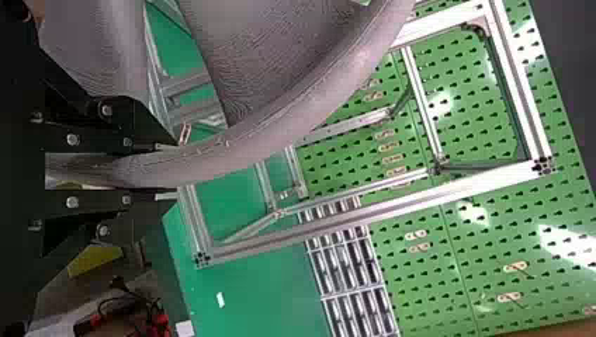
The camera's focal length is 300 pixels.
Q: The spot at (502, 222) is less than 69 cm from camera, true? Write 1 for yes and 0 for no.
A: 0
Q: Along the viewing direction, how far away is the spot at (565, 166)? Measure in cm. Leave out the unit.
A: 105.7
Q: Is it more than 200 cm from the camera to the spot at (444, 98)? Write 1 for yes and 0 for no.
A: 0
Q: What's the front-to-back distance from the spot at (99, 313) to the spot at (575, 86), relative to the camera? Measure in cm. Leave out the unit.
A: 27.8
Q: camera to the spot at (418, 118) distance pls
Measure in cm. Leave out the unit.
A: 113.9
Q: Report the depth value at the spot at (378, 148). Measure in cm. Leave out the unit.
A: 116.4
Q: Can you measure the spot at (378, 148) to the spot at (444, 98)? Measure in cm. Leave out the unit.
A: 30.0
